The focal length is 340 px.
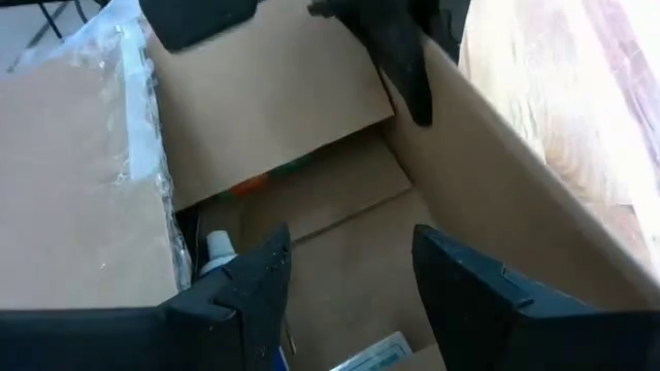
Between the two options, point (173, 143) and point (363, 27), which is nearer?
point (363, 27)

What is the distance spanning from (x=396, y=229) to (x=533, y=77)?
182 mm

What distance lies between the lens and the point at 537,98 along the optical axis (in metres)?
0.272

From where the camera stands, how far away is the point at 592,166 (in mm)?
236

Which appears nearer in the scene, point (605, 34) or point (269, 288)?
point (269, 288)

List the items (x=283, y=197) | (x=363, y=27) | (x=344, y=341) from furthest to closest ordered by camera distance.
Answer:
(x=283, y=197), (x=344, y=341), (x=363, y=27)

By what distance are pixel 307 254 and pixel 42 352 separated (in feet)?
0.678

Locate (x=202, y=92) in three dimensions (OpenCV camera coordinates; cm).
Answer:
(-7.8, -5.8, 20.9)

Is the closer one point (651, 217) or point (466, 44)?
point (651, 217)

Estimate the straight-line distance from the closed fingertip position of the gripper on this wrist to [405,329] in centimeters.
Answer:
12.0

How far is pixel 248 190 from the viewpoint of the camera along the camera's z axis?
0.898 feet

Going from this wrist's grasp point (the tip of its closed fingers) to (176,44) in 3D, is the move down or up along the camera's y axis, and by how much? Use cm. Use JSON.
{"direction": "up", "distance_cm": 6.5}

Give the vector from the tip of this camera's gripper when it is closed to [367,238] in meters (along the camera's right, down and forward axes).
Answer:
(0.018, 0.020, 0.129)

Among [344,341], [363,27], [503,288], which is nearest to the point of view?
[503,288]

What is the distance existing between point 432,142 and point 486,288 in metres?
0.124

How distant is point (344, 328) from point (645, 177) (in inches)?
8.91

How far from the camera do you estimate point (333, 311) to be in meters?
0.216

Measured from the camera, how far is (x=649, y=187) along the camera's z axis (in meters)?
0.222

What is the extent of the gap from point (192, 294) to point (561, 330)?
6.0cm

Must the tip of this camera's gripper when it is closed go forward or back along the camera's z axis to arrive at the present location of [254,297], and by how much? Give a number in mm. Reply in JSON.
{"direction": "back", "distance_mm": 45}

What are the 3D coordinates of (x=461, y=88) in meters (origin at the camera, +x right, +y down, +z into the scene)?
(0.052, -0.038, 0.130)

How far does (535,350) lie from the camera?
5.2 cm

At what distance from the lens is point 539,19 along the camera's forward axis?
0.316 m

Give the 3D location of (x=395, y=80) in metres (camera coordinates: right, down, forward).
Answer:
(0.032, -0.048, 0.156)

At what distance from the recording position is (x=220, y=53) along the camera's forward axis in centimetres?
20.8

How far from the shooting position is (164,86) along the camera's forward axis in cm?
20.8

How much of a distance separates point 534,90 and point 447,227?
156mm
